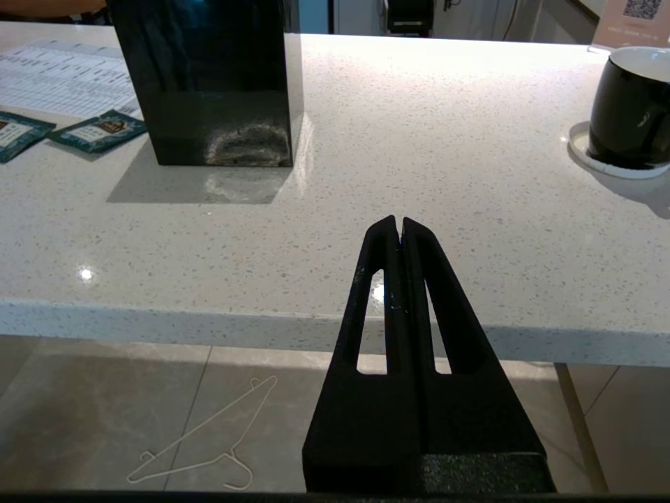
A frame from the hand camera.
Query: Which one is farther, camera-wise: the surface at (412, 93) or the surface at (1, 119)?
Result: The surface at (412, 93)
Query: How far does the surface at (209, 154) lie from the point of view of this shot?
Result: About 41.8 centimeters
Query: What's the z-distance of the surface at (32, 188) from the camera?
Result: About 41.0 centimeters
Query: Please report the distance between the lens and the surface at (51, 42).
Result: About 67.1 centimeters
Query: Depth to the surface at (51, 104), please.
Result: About 52.4 centimeters
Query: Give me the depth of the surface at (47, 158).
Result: About 44.2 centimeters
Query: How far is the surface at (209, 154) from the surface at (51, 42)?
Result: About 44.0 centimeters
